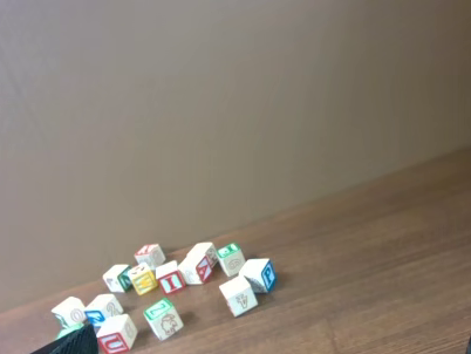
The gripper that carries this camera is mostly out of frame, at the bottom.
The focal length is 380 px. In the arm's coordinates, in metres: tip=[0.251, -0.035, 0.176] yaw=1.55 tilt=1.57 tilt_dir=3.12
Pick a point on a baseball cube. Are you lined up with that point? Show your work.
Baseball cube: pixel (161, 314)
Where the gripper would land if it went straight down: below the image
Offset right in the image ≈ -0.192 m
Offset up in the image ≈ 0.269 m
Image right, in the arm's axes = (cos(yaw), sin(yaw)) = (cos(1.55), sin(1.55)) = (0.021, 1.000)
Image up, in the arm's axes = (-sin(yaw), cos(yaw)) = (-1.000, 0.021)
Move = offset right × image right + offset up × image up = -0.192 × (0.021, 1.000) + 0.269 × (-1.000, 0.021) = (-0.273, -0.186) m
Target = tip + move = (0.251, -0.035) + (-0.273, -0.186) = (-0.022, -0.221) m
Distance to move = √((-0.273)² + (-0.186)²) = 0.330 m
Lined up (within 0.02 m)? 0.330 ≥ 0.02, so no
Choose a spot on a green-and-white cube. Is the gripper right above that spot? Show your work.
Green-and-white cube: pixel (229, 253)
Where the gripper would land if it went straight down: below the image
Offset right in the image ≈ -0.122 m
Offset up in the image ≈ 0.364 m
Image right, in the arm's axes = (cos(yaw), sin(yaw)) = (cos(1.55), sin(1.55)) = (0.021, 1.000)
Image up, in the arm's axes = (-sin(yaw), cos(yaw)) = (-1.000, 0.021)
Move = offset right × image right + offset up × image up = -0.122 × (0.021, 1.000) + 0.364 × (-1.000, 0.021) = (-0.367, -0.114) m
Target = tip + move = (0.251, -0.035) + (-0.367, -0.114) = (-0.116, -0.149) m
Distance to move = √((-0.367)² + (-0.114)²) = 0.384 m
Lined up (within 0.02 m)? 0.384 ≥ 0.02, so no
